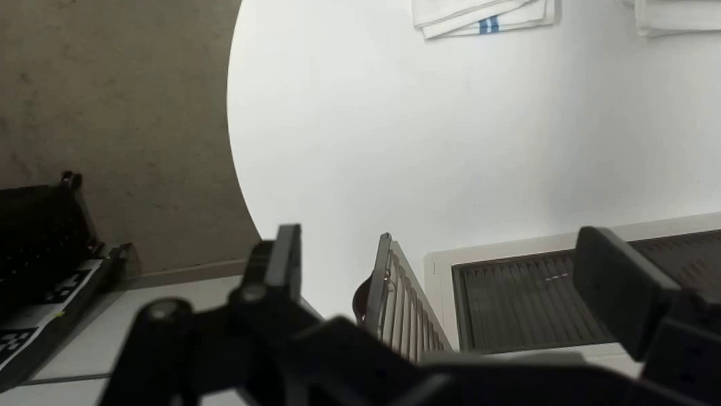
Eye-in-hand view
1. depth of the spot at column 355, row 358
In this image, the depth of the spot at column 355, row 358 is roughly 9 cm.
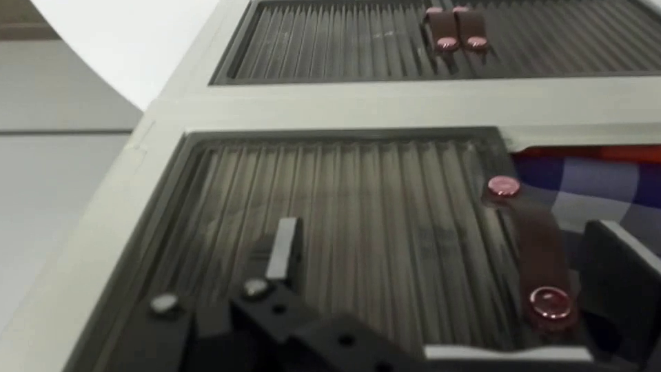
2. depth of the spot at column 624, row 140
In this image, the depth of the spot at column 624, row 140 is roughly 31 cm.
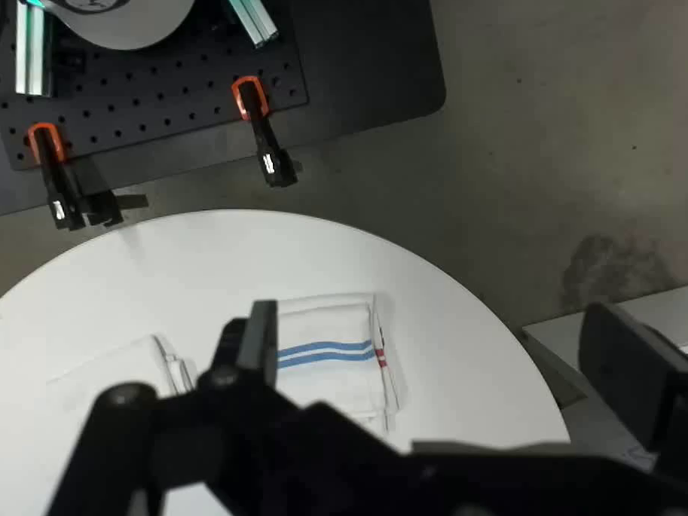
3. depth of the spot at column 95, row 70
In this image, the depth of the spot at column 95, row 70 is roughly 56 cm.
